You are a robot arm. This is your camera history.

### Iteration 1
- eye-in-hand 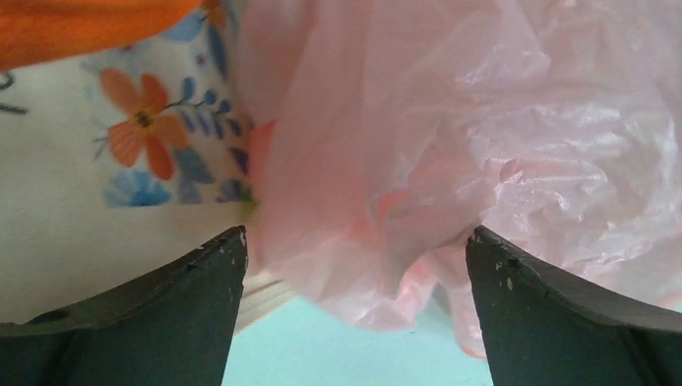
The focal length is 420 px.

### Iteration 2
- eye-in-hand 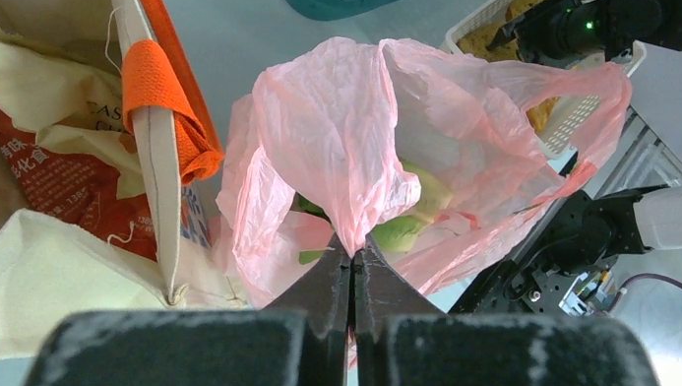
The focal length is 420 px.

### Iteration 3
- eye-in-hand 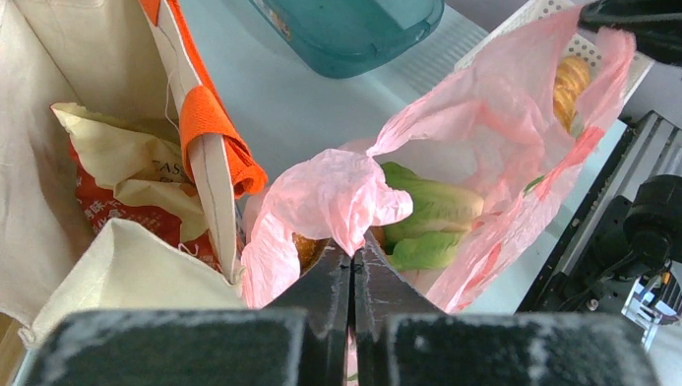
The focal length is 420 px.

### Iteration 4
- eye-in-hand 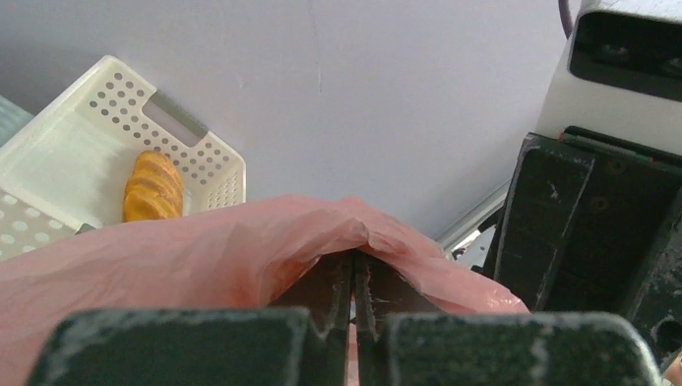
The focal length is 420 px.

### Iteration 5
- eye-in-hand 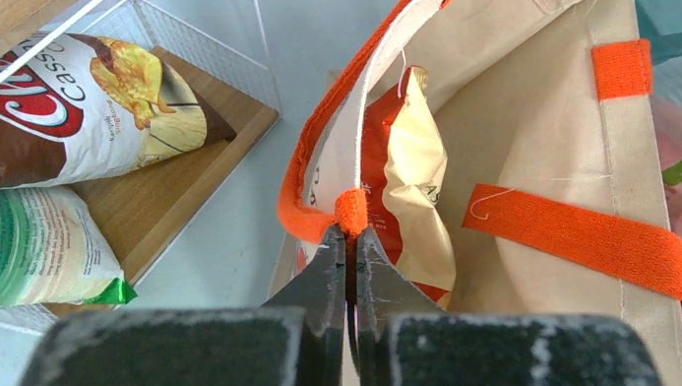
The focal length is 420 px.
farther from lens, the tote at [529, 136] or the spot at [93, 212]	the spot at [93, 212]
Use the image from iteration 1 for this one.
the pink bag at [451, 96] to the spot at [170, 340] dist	11 centimetres
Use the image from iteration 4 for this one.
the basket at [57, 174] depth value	43 centimetres
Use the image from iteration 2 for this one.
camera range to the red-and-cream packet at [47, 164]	36 centimetres
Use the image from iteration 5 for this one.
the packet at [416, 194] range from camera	30 centimetres
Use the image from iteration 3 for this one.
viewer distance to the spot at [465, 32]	73 centimetres
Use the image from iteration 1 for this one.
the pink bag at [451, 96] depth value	14 centimetres
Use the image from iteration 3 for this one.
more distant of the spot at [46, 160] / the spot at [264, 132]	the spot at [264, 132]
